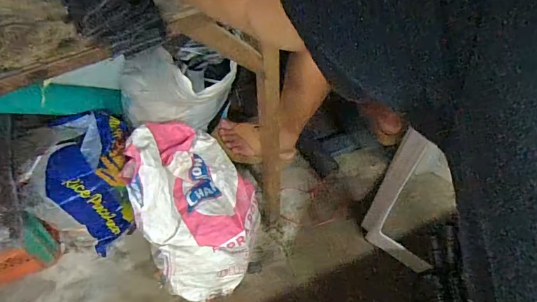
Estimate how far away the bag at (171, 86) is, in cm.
101.7
